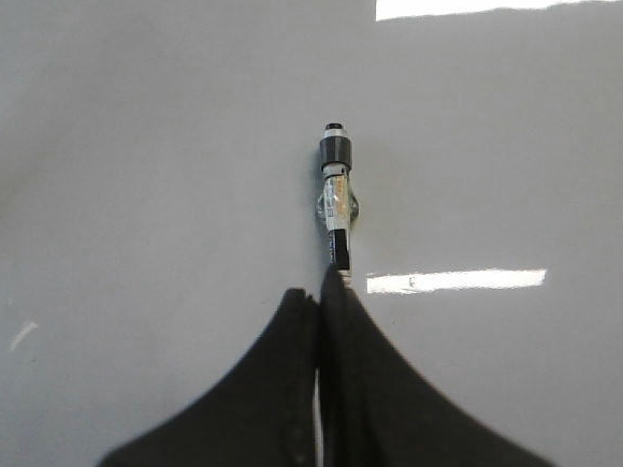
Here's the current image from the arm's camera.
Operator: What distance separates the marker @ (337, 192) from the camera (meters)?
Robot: Seen from the camera, the marker @ (337, 192) lies at a depth of 0.369 m.
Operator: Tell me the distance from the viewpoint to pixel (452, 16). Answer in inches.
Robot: The distance from the camera to pixel (452, 16) is 16.0 in.
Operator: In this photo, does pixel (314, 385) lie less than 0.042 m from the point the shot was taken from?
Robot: No.
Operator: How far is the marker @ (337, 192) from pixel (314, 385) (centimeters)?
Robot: In the real scene, the marker @ (337, 192) and pixel (314, 385) are separated by 28.5 cm, point to point.
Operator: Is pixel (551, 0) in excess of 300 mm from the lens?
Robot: Yes.
